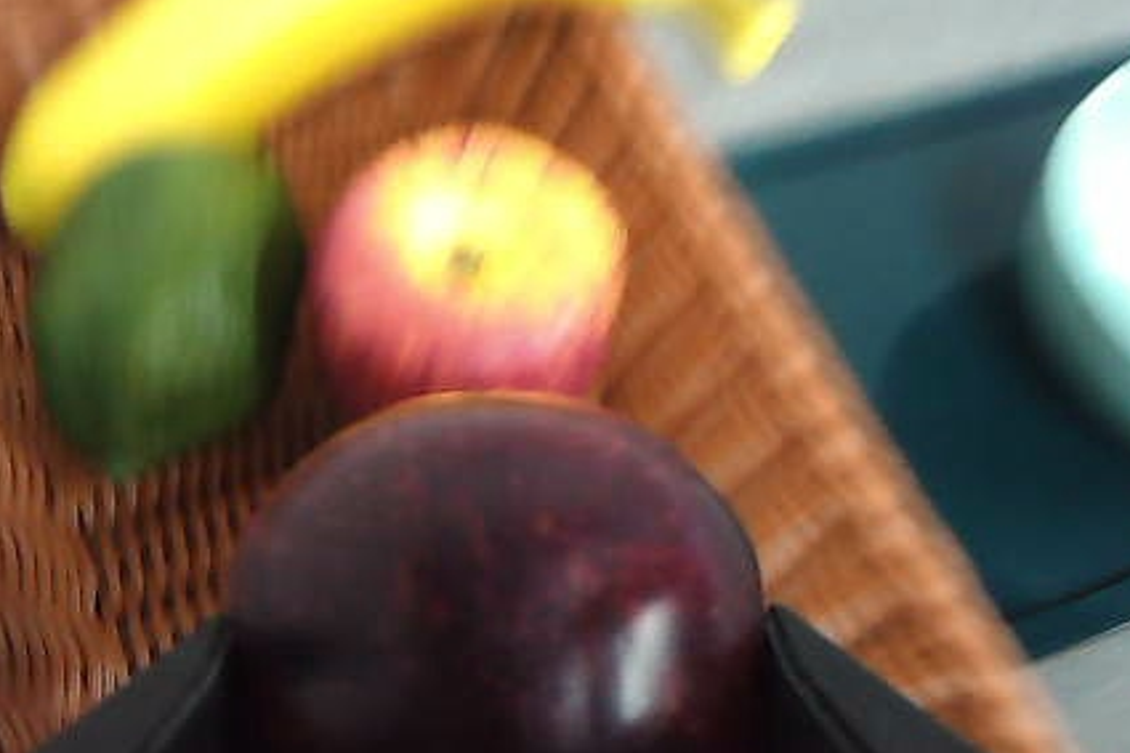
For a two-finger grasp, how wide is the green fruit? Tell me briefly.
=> Width-wise, the green fruit comes in at 6.2 centimeters.
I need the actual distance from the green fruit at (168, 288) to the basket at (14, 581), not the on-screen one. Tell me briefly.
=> The estimated distance from the basket at (14, 581) to the green fruit at (168, 288) is 6.8 centimeters.
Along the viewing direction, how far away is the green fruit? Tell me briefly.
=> Looking through the camera, the green fruit is about 25.4 centimeters away.
